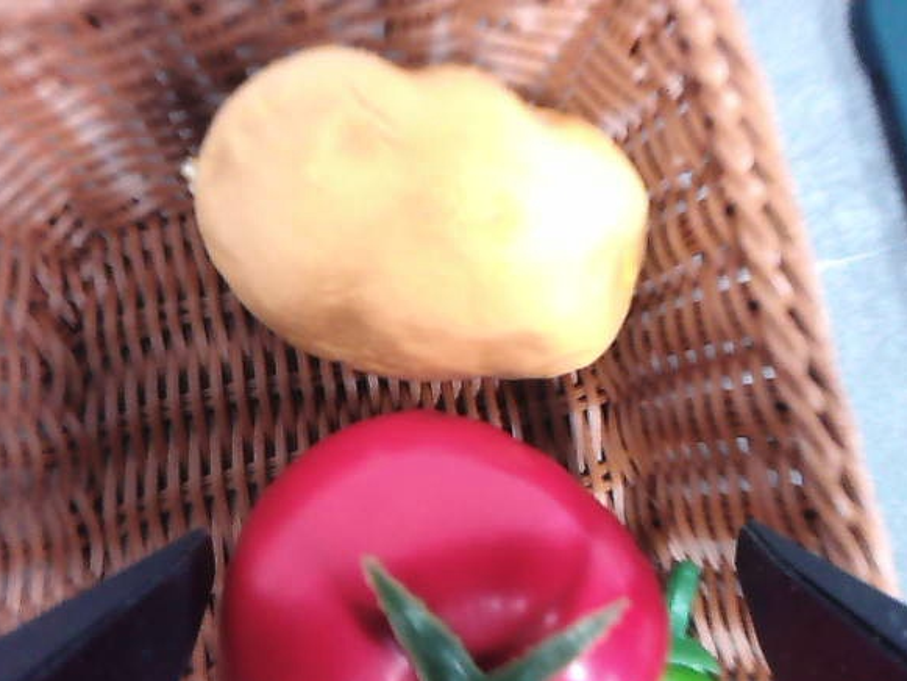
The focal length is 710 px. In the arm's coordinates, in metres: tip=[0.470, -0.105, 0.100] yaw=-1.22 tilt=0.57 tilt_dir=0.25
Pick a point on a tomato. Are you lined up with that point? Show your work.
Tomato: at (444, 586)
Where the gripper would land: (484, 546)
Error right in the image ≈ -0.007 m
Error up in the image ≈ -0.006 m
Image right, in the arm's axes = (cos(yaw), sin(yaw)) = (cos(-1.22), sin(-1.22)) = (0.344, -0.939)
Image up, in the arm's axes = (-sin(yaw), cos(yaw)) = (0.939, 0.344)
Move = error right × image right + error up × image up = -0.007 × (0.344, -0.939) + (-0.006) × (0.939, 0.344) = (-0.008, 0.005) m
Goal = tip + move = (0.470, -0.105) + (-0.008, 0.005) = (0.462, -0.100) m
Distance to move = √((-0.008)² + 0.005²) = 0.009 m
Lined up (within 0.02 m)? 0.009 < 0.02, so yes
